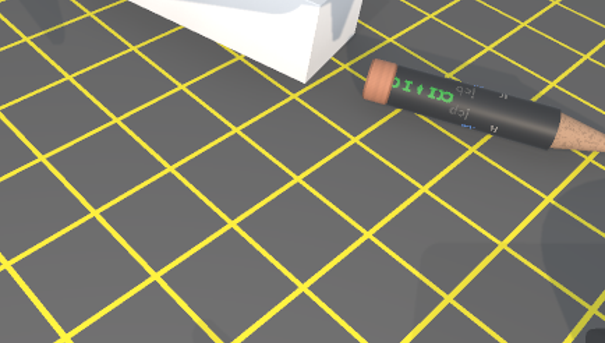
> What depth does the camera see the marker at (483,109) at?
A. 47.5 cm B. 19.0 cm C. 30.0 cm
C. 30.0 cm
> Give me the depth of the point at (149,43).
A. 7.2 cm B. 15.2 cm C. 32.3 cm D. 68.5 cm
C. 32.3 cm
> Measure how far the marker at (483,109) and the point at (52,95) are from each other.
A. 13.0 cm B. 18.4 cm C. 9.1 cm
B. 18.4 cm
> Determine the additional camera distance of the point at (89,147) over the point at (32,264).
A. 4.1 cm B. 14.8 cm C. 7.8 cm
A. 4.1 cm
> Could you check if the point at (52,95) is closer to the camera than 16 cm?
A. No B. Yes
A. No
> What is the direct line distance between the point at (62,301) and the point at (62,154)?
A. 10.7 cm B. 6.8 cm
B. 6.8 cm
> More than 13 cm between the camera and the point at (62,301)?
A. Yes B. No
A. Yes
